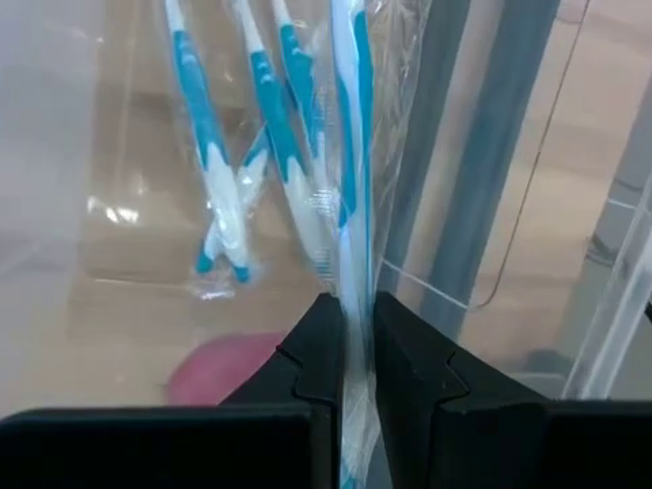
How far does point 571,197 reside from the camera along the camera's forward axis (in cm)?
30.7

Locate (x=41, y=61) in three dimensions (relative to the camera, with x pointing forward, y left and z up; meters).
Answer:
(0.182, 0.119, 0.077)

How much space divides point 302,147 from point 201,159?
49mm

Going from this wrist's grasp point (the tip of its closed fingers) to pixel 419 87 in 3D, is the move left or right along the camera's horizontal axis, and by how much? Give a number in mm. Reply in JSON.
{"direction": "right", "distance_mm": 41}

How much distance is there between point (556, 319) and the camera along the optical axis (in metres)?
0.33

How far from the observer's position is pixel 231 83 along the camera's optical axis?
20.8cm

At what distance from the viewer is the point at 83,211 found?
0.674 ft

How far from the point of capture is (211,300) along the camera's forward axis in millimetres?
240

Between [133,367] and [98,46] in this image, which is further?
[133,367]

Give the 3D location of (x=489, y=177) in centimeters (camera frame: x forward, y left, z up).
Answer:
(26.4, -9.7, 4.0)

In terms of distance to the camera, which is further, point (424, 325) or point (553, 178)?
point (553, 178)

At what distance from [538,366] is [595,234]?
108 mm

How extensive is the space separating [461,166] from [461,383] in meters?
0.22

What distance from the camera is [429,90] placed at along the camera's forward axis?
0.790 feet

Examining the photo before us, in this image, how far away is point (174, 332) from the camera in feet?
0.78

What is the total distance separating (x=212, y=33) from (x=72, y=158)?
8.5 centimetres

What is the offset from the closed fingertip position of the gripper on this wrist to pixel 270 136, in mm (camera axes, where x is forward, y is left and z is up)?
(104, 36, 70)

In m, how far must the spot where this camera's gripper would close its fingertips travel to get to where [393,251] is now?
0.16

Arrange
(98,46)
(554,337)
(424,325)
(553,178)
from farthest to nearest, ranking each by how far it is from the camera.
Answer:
(554,337)
(553,178)
(98,46)
(424,325)

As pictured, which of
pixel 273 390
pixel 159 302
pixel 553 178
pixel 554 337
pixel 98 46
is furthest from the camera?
pixel 554 337

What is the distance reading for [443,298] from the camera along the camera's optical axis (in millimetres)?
281

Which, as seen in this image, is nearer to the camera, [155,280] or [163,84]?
[163,84]

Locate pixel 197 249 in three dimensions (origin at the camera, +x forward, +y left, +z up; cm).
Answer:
(22.9, 6.7, -0.2)

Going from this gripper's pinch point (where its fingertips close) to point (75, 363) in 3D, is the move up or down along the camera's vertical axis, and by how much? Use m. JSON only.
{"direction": "down", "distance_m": 0.044}

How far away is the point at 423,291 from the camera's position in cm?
27.8

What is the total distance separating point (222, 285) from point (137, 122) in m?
0.09

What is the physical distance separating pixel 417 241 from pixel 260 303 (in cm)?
10.0
